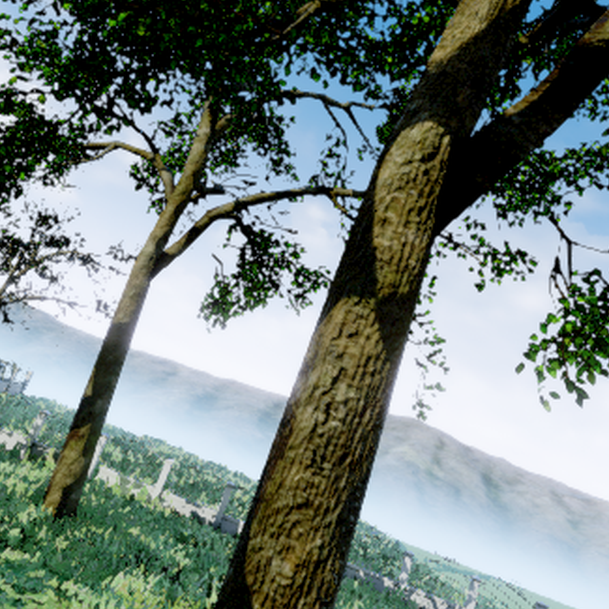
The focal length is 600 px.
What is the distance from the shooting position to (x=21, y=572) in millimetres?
16648

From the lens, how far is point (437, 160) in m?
4.87

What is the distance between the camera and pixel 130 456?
41.5 m

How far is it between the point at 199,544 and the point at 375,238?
77.3 feet

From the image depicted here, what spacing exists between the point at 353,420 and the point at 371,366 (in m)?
0.41

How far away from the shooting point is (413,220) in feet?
15.8

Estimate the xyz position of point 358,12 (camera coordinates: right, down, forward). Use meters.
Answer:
(0.91, -4.86, 9.20)

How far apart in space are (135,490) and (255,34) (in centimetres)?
2355

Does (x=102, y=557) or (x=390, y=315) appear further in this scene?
(x=102, y=557)

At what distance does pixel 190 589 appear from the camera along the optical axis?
19.2 metres

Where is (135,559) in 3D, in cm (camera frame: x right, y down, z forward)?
(-517, 759, 2059)

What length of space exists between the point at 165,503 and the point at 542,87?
29004 millimetres

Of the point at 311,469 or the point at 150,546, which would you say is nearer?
the point at 311,469

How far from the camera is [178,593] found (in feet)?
62.8

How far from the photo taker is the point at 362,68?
33.8 feet

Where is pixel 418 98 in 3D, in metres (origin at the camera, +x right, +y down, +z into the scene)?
(1.02, -1.84, 5.05)

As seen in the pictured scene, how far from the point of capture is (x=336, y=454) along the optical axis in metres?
4.62

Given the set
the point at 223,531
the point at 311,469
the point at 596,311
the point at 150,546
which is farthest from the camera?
the point at 223,531

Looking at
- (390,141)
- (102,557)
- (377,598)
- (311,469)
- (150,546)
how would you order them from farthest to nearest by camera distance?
(377,598)
(150,546)
(102,557)
(390,141)
(311,469)

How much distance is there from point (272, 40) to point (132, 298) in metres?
13.5

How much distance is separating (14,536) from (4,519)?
196cm

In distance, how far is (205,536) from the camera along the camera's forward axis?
92.0 ft

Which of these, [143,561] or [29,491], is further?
[29,491]
